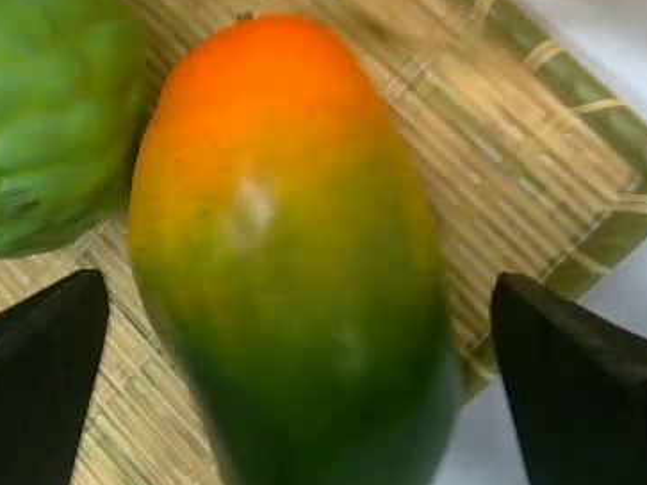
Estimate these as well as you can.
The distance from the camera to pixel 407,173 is 15 cm.
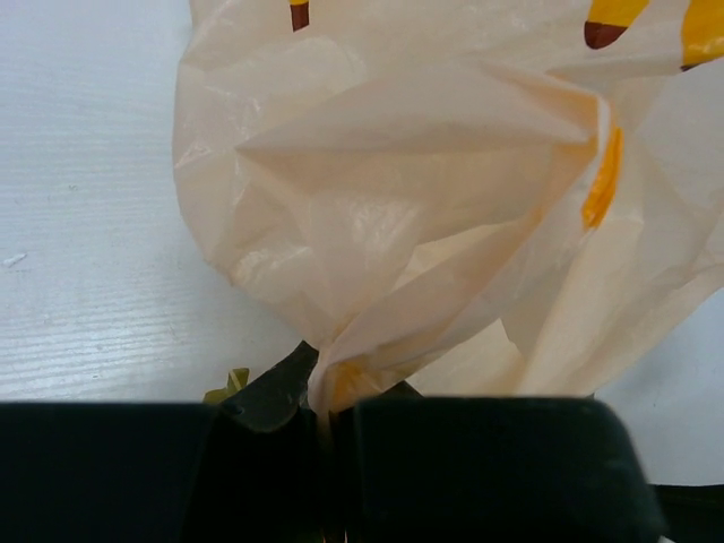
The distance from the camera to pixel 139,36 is 23 cm.
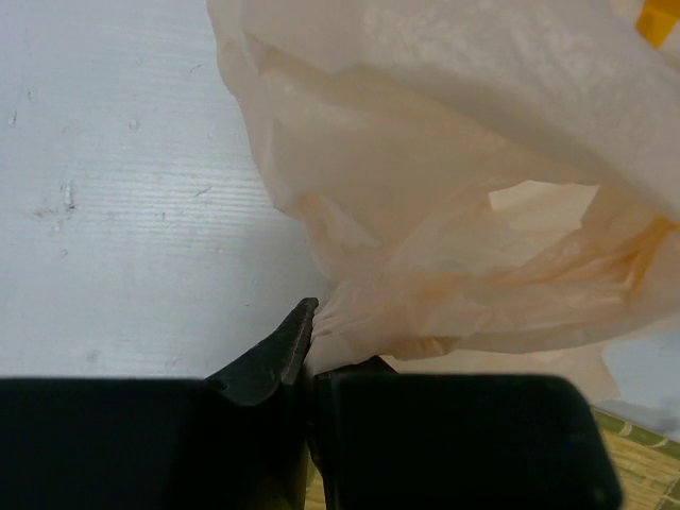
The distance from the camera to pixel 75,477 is 3 cm.
